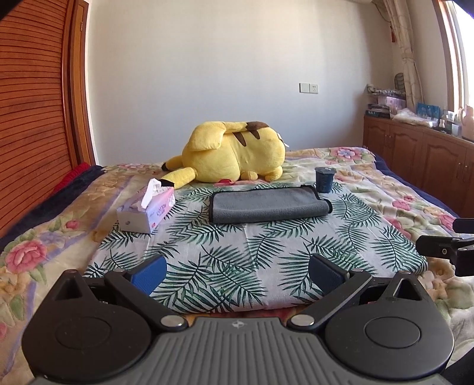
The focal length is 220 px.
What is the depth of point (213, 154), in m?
0.74
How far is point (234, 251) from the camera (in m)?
0.40
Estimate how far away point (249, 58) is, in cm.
147.5
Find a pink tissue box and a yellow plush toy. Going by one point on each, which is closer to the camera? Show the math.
Pink tissue box: pixel (132, 219), depth ≈ 44.6 cm
Yellow plush toy: pixel (219, 150), depth ≈ 74.6 cm
Depths: 44.6 < 74.6
Closer: pink tissue box
